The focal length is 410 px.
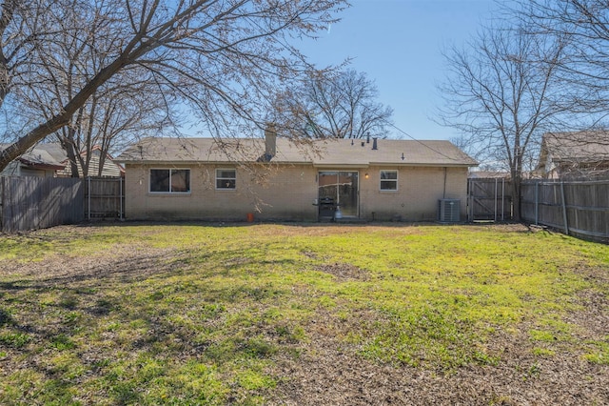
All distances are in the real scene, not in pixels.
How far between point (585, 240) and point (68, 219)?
55.3 ft

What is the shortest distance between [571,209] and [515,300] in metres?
8.48

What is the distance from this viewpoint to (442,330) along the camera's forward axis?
4.14 m

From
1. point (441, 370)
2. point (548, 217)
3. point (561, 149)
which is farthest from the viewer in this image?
point (548, 217)

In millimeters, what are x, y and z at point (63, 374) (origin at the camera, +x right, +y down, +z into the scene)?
(-1894, 1341, 3201)

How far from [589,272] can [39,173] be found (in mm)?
23992

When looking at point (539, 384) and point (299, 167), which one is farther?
point (299, 167)

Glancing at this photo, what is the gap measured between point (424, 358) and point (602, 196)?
9.45 meters

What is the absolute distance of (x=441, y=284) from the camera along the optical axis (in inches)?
234

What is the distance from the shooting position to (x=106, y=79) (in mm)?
5766

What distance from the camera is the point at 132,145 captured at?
16766mm

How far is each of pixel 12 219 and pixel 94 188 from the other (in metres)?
5.24

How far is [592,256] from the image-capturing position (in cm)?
827

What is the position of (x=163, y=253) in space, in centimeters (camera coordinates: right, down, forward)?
(-314, 111, 907)

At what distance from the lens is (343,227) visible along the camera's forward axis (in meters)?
14.6

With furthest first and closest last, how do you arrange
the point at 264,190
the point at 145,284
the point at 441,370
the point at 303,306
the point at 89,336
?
the point at 264,190
the point at 145,284
the point at 303,306
the point at 89,336
the point at 441,370

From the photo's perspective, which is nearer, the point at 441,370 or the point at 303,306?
the point at 441,370

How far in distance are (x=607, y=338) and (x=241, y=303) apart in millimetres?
3886

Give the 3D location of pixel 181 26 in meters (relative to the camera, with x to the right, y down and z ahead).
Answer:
(-1.78, -2.55, 5.90)

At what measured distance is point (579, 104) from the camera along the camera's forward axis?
625cm

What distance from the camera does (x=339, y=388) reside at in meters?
3.06

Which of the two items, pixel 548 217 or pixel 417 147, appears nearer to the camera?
pixel 548 217

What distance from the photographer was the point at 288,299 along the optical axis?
5129mm
